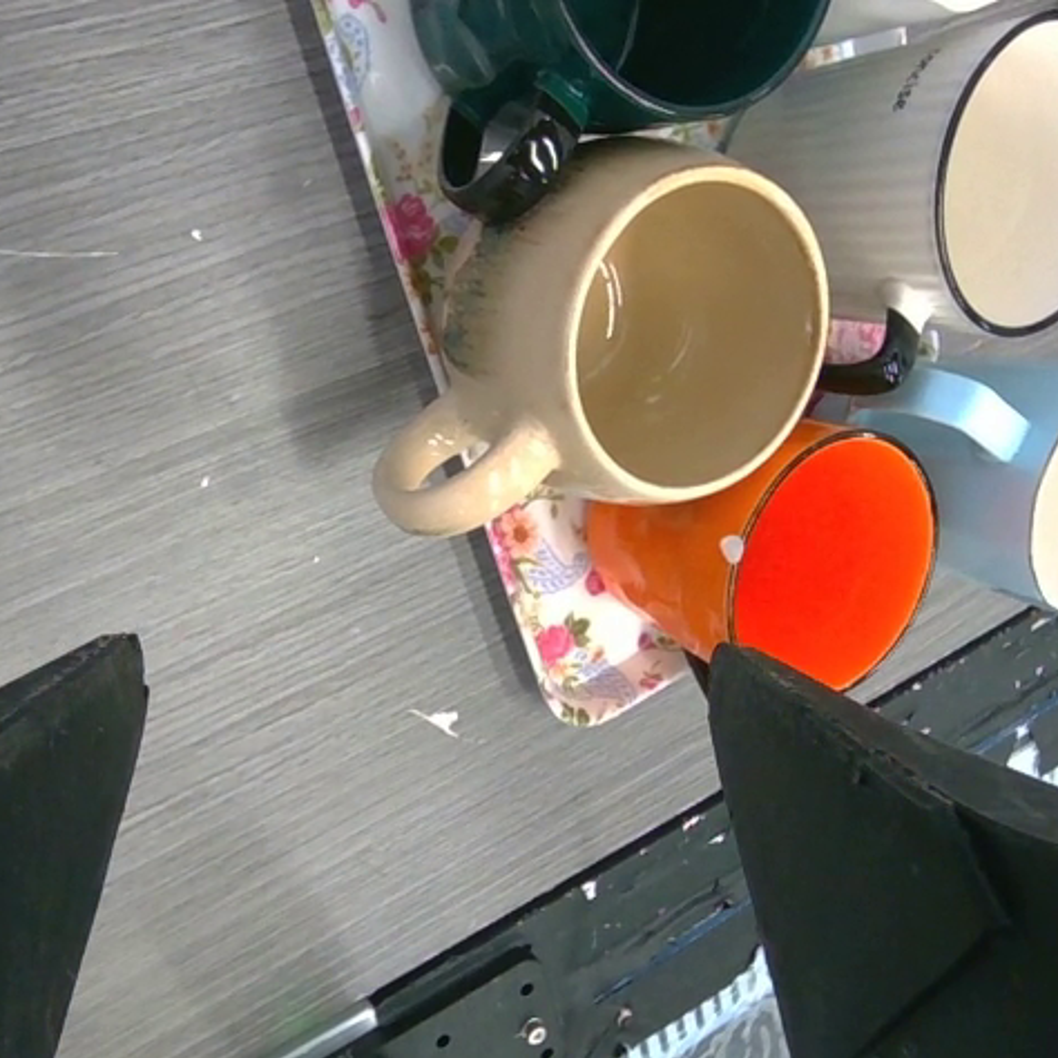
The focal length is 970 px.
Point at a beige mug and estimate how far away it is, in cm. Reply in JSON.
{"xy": [632, 313], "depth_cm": 30.9}
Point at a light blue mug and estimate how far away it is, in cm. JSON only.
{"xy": [1054, 447], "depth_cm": 28.7}
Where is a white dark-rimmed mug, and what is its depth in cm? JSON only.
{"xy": [949, 146], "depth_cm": 25.5}
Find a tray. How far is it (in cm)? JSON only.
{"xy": [608, 659], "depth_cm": 38.1}
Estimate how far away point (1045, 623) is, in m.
0.505
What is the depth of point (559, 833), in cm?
39.9
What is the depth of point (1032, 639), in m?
0.503
